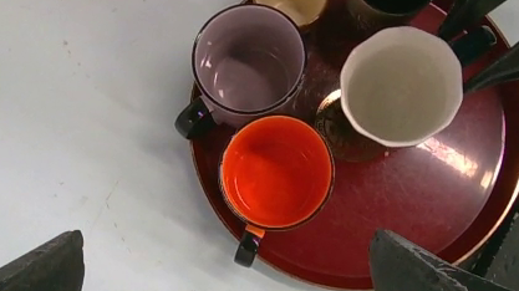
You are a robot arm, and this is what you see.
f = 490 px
Sorting the orange mug at pixel (275, 167) and the black handle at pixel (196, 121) by pixel x in ascending order, which comes first, the orange mug at pixel (275, 167) or the black handle? Answer: the black handle
Picture this frame reflected across its horizontal center line. On which side of the black handle, right or left, does the orange mug at pixel (275, 167) land? Answer: right
In a left-right mirrored copy of this photo, which side shows the dark red plate at pixel (444, 192), right or left? Answer: left
